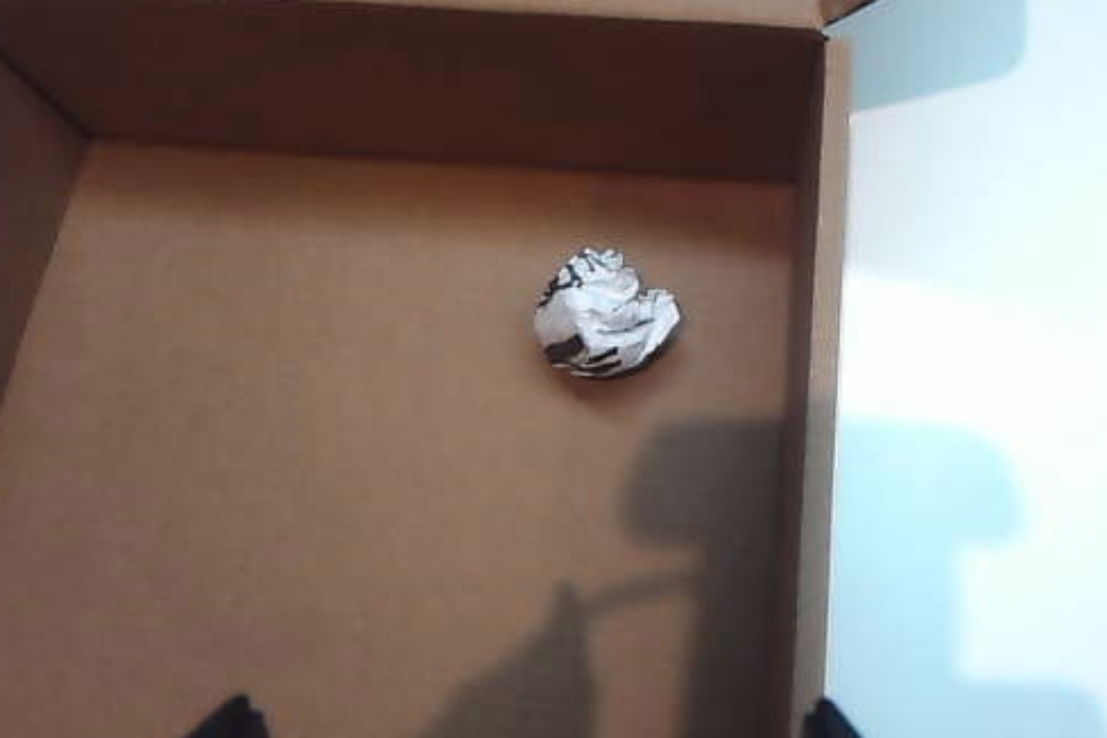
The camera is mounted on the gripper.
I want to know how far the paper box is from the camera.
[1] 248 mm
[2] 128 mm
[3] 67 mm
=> [1]
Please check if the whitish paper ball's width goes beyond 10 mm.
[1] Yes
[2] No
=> [1]
